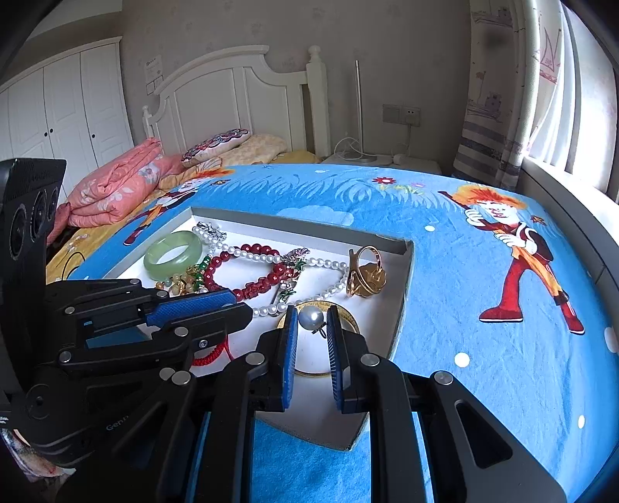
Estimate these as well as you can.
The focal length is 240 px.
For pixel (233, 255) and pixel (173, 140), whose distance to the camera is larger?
pixel (173, 140)
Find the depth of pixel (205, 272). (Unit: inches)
8.5 in
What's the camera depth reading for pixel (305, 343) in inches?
6.4 in
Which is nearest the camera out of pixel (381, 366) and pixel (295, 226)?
pixel (381, 366)
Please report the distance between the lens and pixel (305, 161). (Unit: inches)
40.0 in
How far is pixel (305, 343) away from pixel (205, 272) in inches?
4.8 in
